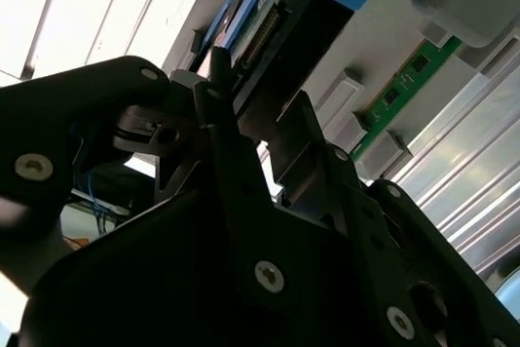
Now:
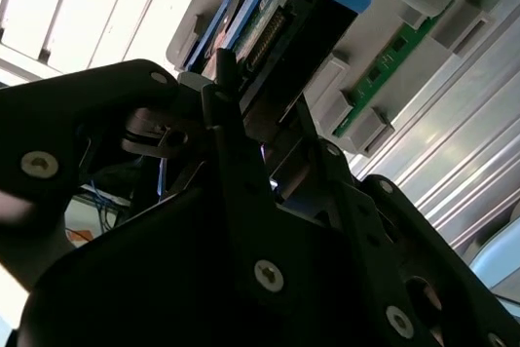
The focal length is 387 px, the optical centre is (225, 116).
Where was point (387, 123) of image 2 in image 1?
[403, 148]
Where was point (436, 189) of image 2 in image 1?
[455, 215]
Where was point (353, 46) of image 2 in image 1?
[368, 64]
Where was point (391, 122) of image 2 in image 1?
[409, 145]
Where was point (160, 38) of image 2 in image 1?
[154, 54]
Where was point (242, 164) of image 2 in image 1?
on the gripper
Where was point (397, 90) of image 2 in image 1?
[416, 111]
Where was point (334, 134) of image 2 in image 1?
hidden
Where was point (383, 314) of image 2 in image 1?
on the gripper
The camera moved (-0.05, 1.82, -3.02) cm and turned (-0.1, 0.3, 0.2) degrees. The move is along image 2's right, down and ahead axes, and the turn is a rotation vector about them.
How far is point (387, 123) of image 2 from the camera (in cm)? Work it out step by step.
Same point in image 1: (403, 148)
Lens distortion: small
Corrected for the turn = (403, 148) rotated by (0.1, -0.3, -0.2) degrees = (401, 147)
Shift in y = 147 - 123 = 24 px
Pixels from centre = 147 - 116 = 31 px
Depth = (focal length * move down - pixels from centre * move ahead) / shift = (387 * 1.82 - 31 * (-3.02)) / 24 = (704.34 - (-93.62)) / 24 = 797.96 / 24 = 33.2 cm
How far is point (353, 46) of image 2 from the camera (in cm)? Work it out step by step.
Same point in image 1: (368, 64)
Lens distortion: small
Corrected for the turn = (368, 64) rotated by (0.1, -0.3, -0.2) degrees = (366, 63)
Shift in y = 63 - 46 = 17 px
Pixels from centre = 63 - 116 = -53 px
Depth = (focal length * move down - pixels from centre * move ahead) / shift = (387 * 1.82 - (-53) * (-3.02)) / 17 = (704.34 - 160.06) / 17 = 544.28 / 17 = 32.0 cm
